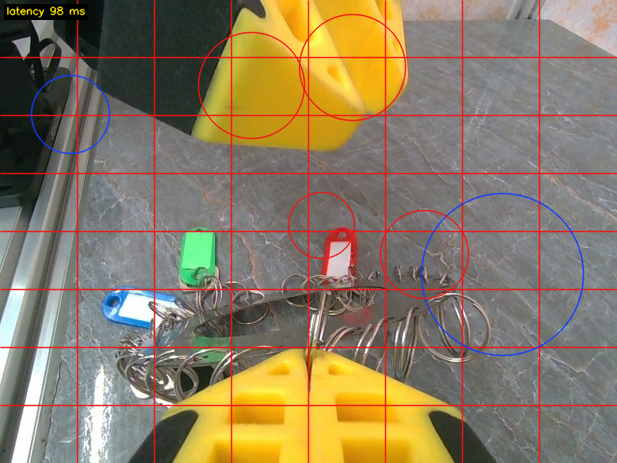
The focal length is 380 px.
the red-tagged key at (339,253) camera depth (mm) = 255
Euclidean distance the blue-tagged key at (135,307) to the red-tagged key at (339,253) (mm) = 130
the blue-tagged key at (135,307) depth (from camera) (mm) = 218
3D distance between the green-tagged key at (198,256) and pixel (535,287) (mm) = 229
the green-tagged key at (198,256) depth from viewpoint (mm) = 243
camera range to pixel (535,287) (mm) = 257
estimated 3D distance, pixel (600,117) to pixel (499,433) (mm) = 410
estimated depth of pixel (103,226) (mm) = 263
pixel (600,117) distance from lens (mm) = 431
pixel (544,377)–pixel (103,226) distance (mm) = 297
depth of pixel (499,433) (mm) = 192
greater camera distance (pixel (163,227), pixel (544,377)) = pixel (163,227)
